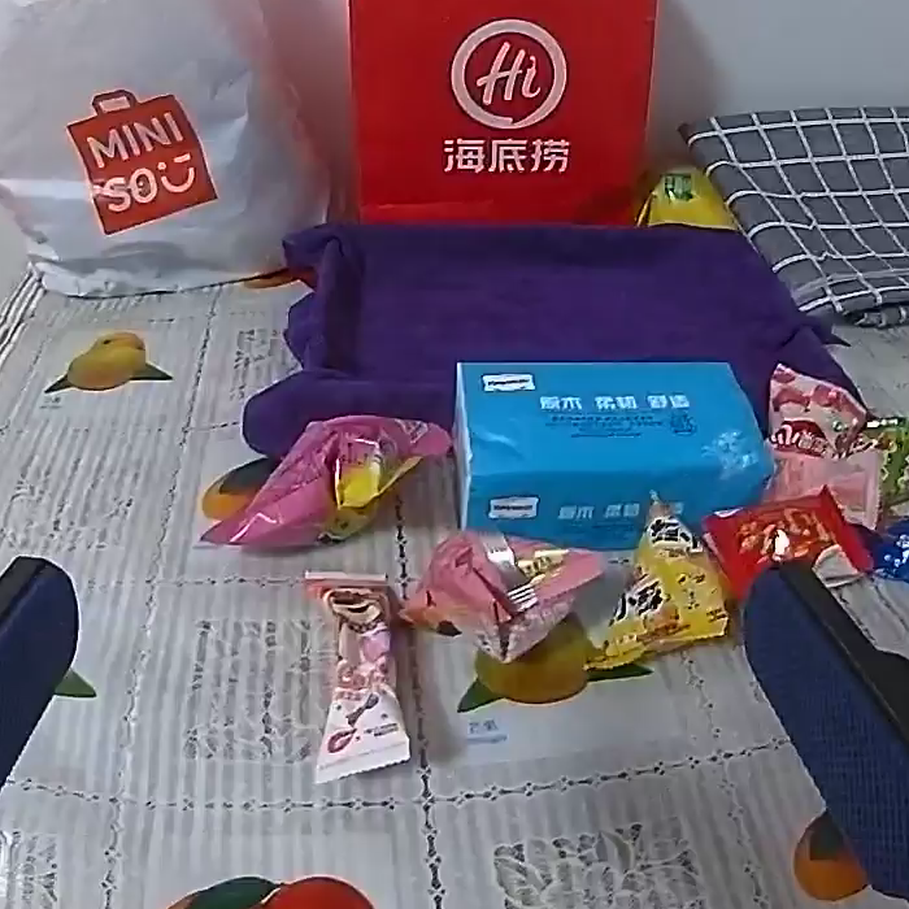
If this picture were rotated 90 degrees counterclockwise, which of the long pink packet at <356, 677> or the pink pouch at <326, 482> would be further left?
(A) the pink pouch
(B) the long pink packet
(A) the pink pouch

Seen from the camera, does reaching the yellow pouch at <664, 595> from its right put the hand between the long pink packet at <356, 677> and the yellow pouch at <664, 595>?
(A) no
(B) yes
(A) no

